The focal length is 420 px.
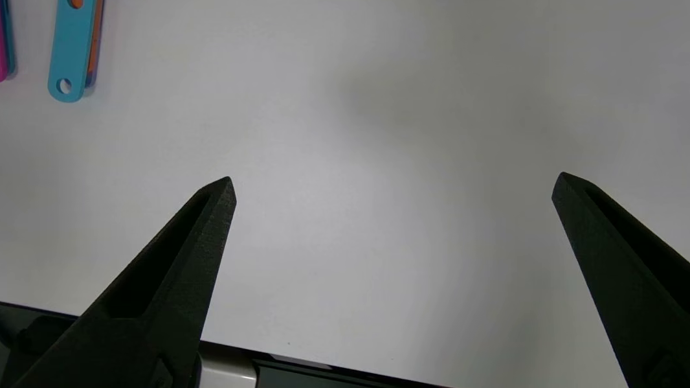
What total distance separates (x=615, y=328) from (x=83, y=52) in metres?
0.295

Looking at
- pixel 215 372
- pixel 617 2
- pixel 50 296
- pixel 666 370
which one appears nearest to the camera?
pixel 666 370

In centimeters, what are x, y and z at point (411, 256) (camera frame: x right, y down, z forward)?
(4.6, 4.3, 28.6)

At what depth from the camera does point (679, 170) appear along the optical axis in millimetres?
267

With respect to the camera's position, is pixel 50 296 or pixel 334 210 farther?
pixel 50 296

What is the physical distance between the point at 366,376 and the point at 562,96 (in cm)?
29.1

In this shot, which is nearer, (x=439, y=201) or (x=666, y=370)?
(x=666, y=370)

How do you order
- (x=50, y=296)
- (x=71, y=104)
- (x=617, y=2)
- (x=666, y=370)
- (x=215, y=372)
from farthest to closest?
(x=215, y=372)
(x=50, y=296)
(x=71, y=104)
(x=617, y=2)
(x=666, y=370)

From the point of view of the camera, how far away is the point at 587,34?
10.06 inches

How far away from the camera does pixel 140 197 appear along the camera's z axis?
286mm

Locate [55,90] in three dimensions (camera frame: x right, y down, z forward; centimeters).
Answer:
(-17.3, -6.2, 26.0)

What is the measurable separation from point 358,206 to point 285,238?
0.054 metres

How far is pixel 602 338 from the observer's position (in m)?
0.292

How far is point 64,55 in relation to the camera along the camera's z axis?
0.844ft

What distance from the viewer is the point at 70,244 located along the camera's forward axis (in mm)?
294

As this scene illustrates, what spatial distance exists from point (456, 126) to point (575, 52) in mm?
86

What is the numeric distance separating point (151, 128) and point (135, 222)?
0.065 metres

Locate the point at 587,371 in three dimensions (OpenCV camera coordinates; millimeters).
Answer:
(179, 131, 298)

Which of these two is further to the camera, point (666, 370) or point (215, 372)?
point (215, 372)

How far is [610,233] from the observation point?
94mm

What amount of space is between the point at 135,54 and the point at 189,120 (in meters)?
0.051

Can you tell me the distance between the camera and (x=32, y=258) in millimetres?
298

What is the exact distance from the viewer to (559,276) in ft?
0.933
